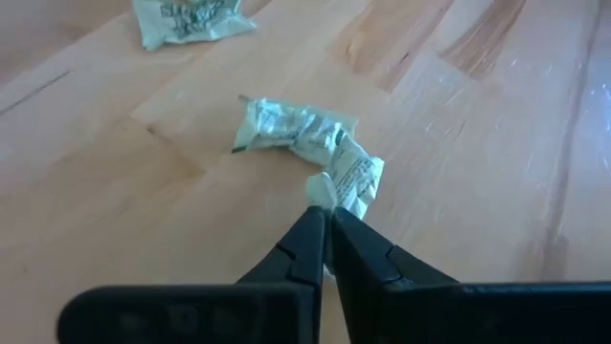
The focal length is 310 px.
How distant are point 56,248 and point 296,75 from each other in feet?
0.399

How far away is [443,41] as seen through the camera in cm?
19.3

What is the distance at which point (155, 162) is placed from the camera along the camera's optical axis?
125mm

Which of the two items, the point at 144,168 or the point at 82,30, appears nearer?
the point at 144,168

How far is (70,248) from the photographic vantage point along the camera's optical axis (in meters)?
0.106

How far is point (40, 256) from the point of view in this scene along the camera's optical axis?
0.104m

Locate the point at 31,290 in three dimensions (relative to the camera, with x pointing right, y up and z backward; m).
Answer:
(-0.087, -0.038, -0.099)

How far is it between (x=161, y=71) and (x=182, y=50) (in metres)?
0.016

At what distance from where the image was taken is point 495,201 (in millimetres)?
149

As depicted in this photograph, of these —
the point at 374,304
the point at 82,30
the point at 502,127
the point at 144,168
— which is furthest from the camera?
the point at 502,127

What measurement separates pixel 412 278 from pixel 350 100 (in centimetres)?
11.2

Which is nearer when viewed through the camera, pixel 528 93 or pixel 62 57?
pixel 62 57

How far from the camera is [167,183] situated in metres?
0.122

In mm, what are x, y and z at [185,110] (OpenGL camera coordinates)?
(-52, 26, -137)

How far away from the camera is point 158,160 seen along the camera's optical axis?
125 millimetres

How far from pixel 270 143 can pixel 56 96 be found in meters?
0.091

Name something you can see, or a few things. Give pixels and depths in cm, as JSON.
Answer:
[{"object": "crumpled pale green-and-white paper sachet", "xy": [305, 136], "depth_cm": 13.6}]

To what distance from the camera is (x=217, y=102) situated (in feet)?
0.466
